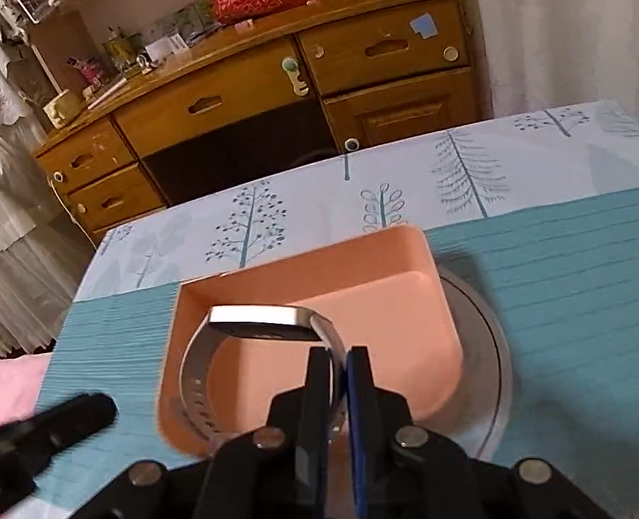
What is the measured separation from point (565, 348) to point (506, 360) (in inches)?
1.49

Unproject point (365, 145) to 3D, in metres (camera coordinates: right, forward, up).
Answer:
(0.105, 0.900, 0.263)

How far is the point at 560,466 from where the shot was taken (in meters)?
0.16

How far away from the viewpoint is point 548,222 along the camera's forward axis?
0.27m

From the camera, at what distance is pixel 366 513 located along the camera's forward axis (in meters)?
0.07

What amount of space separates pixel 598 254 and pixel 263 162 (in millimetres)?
938

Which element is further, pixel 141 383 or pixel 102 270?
pixel 102 270

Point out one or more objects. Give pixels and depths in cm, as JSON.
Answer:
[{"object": "round silver disc", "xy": [491, 360], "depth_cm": 21.8}, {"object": "silver wristwatch", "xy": [263, 322], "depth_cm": 13.3}, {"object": "peach tray", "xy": [387, 299], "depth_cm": 27.3}]

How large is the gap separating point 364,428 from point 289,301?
21.6cm

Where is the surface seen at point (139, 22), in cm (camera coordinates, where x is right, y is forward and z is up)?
(-64.8, 114.2, 83.6)

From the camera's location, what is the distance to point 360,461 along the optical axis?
0.08 metres

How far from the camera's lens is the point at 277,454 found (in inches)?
3.00

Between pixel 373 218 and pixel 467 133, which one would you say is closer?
pixel 373 218

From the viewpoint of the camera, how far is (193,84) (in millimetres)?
809

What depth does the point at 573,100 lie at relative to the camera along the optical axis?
0.43m

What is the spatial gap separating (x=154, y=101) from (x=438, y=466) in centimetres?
96.2

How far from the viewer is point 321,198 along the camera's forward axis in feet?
1.25

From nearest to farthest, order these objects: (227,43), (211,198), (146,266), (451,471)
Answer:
(451,471)
(146,266)
(211,198)
(227,43)
